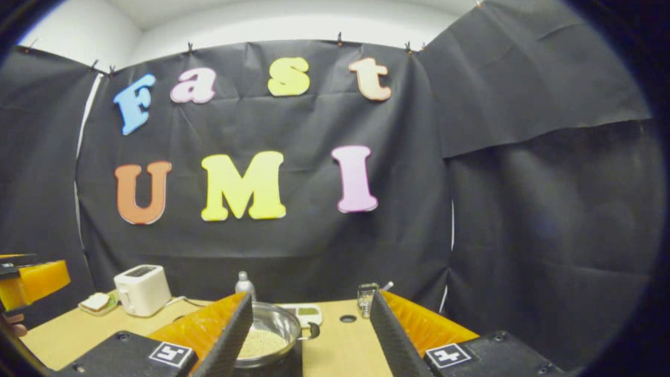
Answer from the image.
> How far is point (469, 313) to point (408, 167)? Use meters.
0.78m
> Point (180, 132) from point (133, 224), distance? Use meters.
0.54m
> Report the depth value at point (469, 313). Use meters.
0.77m
